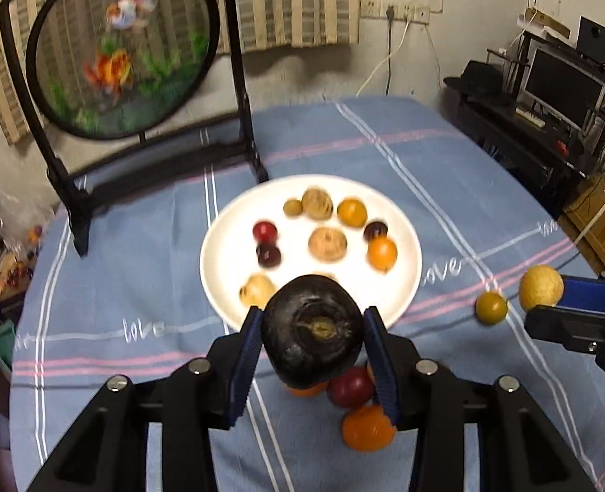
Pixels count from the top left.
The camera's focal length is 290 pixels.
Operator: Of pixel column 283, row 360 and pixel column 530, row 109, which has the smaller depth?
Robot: Pixel column 283, row 360.
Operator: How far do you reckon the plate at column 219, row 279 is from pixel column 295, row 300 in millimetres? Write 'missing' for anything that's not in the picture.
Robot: Roughly 219 mm.
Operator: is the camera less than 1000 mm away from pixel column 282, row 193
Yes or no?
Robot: Yes.
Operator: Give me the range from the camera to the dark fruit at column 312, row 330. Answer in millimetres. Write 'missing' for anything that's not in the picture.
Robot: Roughly 108 mm.
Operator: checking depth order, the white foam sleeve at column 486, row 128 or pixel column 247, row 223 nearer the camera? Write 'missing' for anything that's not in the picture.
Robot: missing
